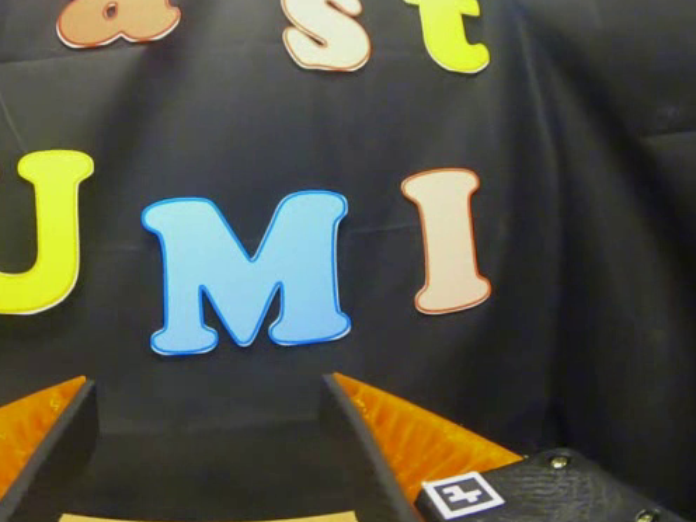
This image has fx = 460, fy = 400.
Operator: Judging from the image, how far is point [153, 385] from point [62, 84]?
a. 103 centimetres
b. 60 centimetres
Robot: b. 60 centimetres
Operator: At what distance from the camera does point [103, 459] appear?
a. 16 centimetres
b. 64 centimetres
c. 32 centimetres
Robot: b. 64 centimetres
Operator: Point [378, 47] further away than point [62, 84]?
a. No
b. Yes
Robot: b. Yes
Operator: Range to point [590, 302]?
a. 57 centimetres
b. 87 centimetres
Robot: b. 87 centimetres
Operator: Tell me the distance from the camera to point [317, 282].
a. 77 centimetres
b. 52 centimetres
c. 35 centimetres
Robot: a. 77 centimetres
Operator: how far between point [317, 282] and point [103, 459]
a. 7 centimetres
b. 13 centimetres
c. 26 centimetres
d. 51 centimetres
Robot: d. 51 centimetres
Operator: please estimate depth for point [153, 385]
a. 116 centimetres
b. 39 centimetres
c. 198 centimetres
d. 68 centimetres
Robot: d. 68 centimetres
